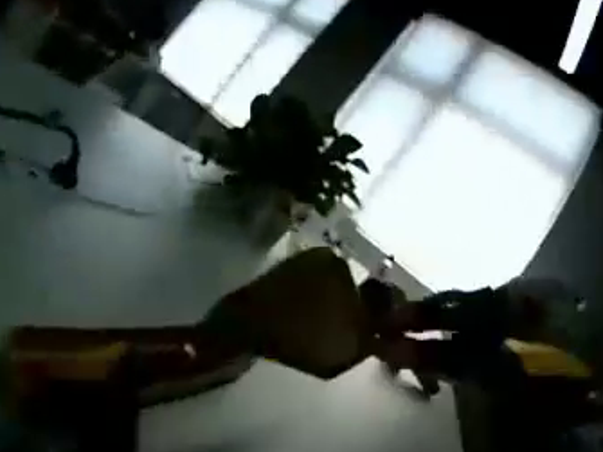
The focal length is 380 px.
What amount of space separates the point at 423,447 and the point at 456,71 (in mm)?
2725

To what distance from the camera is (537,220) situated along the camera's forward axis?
2.151 metres

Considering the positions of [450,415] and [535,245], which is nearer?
[450,415]

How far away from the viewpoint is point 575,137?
2.112 m

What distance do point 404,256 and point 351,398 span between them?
211.2cm

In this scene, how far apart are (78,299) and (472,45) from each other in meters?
3.046

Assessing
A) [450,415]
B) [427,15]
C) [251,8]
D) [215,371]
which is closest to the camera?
[215,371]

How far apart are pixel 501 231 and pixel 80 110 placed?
2389 millimetres

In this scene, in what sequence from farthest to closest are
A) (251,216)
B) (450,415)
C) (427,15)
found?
(427,15), (251,216), (450,415)

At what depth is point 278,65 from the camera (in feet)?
10.127

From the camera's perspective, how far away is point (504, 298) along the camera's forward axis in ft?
0.919

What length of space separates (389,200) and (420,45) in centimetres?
128.2

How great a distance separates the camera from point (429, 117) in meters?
2.520

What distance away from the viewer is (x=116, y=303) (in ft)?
0.936

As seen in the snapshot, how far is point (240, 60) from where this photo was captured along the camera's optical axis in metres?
3.252

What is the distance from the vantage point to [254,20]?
3.284m

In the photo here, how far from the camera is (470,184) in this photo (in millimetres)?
2356

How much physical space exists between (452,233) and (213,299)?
7.255 feet

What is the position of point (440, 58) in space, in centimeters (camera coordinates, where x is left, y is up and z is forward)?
(-106.7, 127.2, 254.9)

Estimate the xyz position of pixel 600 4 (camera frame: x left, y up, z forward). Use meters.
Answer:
(-1.509, 1.068, 1.190)

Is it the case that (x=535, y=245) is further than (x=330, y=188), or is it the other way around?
(x=535, y=245)

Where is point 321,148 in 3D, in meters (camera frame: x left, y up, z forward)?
(-0.053, 0.207, 0.995)

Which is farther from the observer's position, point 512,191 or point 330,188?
point 512,191
